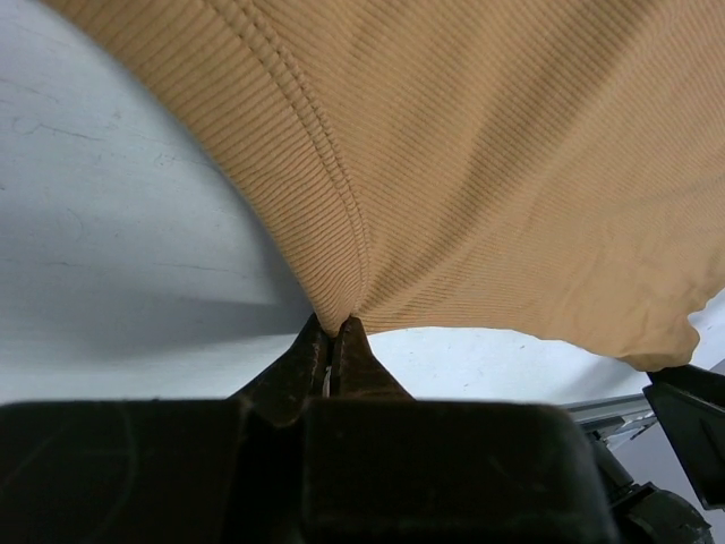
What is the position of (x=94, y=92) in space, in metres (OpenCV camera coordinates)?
(-0.046, -0.032, 0.078)

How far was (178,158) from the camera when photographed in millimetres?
92

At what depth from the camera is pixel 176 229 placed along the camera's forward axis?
103mm

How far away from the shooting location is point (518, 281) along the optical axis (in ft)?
0.614

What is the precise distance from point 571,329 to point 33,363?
0.246 m

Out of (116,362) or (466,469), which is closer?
(466,469)

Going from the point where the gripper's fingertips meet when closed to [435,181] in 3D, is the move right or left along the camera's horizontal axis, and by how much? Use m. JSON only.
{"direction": "right", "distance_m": 0.029}

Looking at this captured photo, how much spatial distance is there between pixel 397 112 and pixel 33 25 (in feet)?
0.236

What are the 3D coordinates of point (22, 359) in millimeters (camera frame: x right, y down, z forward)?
(-83, 21, 110)

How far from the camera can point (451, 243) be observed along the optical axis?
14.4 cm

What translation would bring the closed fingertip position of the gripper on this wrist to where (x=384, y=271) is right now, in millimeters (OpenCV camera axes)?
(15, -18, -8)

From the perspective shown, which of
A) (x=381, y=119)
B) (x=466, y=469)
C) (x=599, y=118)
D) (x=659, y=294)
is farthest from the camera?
(x=659, y=294)

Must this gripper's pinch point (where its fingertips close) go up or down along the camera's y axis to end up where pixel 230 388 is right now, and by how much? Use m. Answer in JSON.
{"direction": "down", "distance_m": 0.022}

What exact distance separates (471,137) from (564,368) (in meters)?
0.241

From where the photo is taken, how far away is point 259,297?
13.1 cm

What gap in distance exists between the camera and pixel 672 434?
1.011ft

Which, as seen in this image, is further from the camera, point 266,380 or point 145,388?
point 145,388

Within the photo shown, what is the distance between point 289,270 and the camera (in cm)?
12.8

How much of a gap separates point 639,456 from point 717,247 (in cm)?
59.7

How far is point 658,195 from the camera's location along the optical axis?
18.6 centimetres

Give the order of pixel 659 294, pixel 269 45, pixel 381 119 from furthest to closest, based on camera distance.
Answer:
1. pixel 659 294
2. pixel 381 119
3. pixel 269 45

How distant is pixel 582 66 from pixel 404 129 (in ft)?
0.173

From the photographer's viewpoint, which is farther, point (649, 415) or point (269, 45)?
point (649, 415)

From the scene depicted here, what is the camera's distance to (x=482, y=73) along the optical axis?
0.358ft

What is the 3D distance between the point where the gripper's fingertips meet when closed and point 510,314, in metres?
0.096

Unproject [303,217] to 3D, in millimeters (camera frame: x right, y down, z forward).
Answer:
(-12, -15, 109)

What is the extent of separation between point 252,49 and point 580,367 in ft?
1.057
